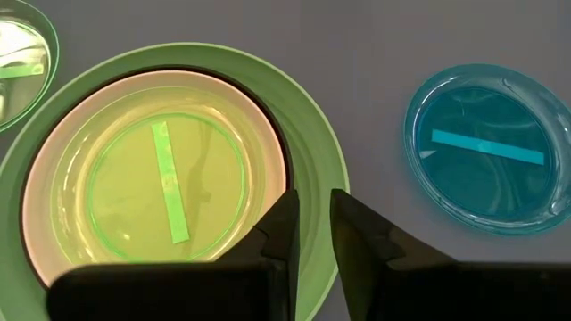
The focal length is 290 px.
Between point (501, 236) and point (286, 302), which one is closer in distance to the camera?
point (286, 302)

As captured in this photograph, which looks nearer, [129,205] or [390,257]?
[390,257]

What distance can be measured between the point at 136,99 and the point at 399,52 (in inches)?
10.53

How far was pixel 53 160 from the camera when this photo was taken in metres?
0.223

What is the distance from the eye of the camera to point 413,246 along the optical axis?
0.064 m

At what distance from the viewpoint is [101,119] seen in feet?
0.785

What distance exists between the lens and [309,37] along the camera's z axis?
1.032 feet

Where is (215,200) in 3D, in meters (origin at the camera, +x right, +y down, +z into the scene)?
(-0.057, 0.033, 0.235)

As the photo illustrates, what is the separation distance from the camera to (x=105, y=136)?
23.8cm

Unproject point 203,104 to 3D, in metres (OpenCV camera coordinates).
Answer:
(-0.072, -0.049, 0.253)

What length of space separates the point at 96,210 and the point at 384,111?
0.883ft

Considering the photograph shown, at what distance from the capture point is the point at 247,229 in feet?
0.731

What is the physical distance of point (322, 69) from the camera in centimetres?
30.0

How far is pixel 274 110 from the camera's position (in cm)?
25.5

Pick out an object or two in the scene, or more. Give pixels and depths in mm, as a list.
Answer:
- white plate (53, 169): 222 mm
- small translucent green plate (165, 183): 238 mm

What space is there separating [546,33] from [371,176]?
0.273m

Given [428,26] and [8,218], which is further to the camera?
[428,26]

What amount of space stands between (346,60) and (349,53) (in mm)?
10
